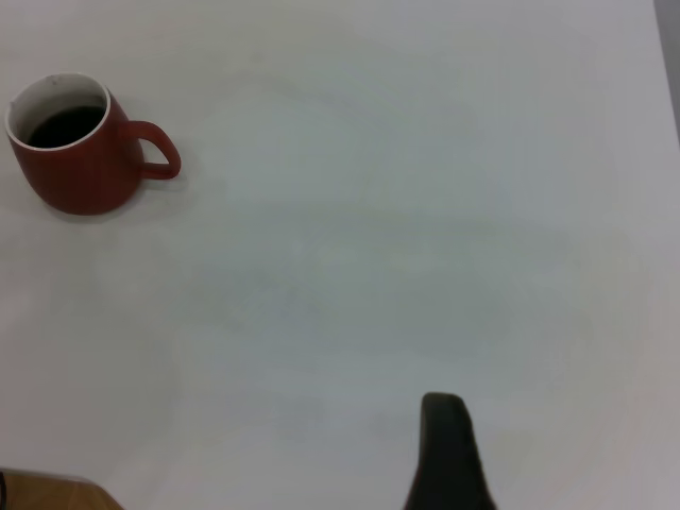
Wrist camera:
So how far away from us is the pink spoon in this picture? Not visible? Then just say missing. missing
Estimate how far from the lens the point at (162, 345) is. 20 inches
what depth is the red cup at
Not visible? Then just say missing. 20 inches
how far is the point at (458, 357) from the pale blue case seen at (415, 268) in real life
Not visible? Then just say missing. missing
